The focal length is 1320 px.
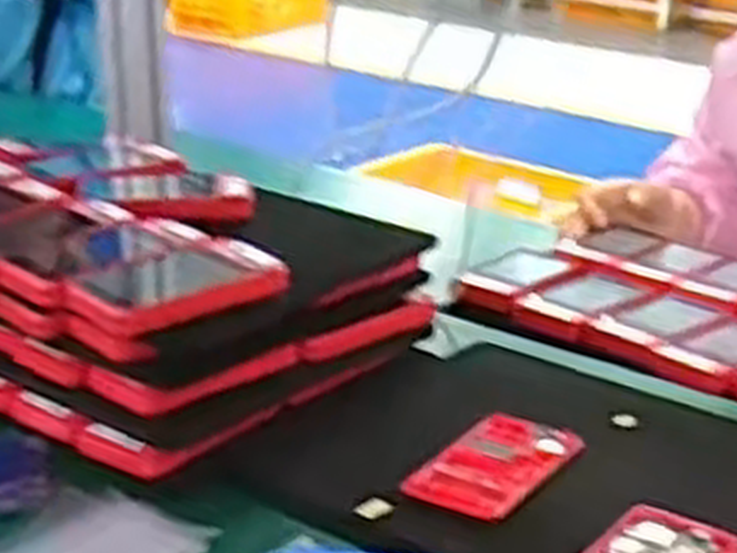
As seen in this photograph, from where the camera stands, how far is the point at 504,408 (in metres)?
0.869

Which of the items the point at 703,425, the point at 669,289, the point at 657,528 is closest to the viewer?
the point at 657,528

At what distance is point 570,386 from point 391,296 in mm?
139

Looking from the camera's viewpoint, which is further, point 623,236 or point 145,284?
point 623,236

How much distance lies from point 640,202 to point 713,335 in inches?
9.66

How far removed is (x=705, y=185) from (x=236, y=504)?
0.781 metres

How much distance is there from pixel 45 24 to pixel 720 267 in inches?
41.49

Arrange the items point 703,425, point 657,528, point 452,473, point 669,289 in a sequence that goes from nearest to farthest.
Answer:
point 657,528
point 452,473
point 703,425
point 669,289

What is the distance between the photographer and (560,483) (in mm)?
759

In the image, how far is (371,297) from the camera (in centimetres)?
89.6

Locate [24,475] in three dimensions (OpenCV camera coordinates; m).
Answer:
(-0.201, 0.116, 0.779)

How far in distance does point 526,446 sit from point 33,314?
1.037 feet

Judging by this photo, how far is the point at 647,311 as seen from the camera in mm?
1050

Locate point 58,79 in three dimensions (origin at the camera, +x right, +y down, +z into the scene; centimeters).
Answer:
(-43.2, -27.4, 190.1)

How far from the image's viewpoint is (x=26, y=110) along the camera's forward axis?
1912 millimetres

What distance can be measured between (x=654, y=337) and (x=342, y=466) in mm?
327

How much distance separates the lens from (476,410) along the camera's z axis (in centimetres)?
85.5

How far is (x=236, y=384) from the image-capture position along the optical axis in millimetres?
824

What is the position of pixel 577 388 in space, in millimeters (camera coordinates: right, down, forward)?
(145, 77, 908)

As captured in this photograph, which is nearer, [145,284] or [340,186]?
[145,284]

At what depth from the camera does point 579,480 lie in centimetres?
76.8

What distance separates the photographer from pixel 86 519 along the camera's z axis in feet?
2.427

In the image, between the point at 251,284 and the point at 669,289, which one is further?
the point at 669,289
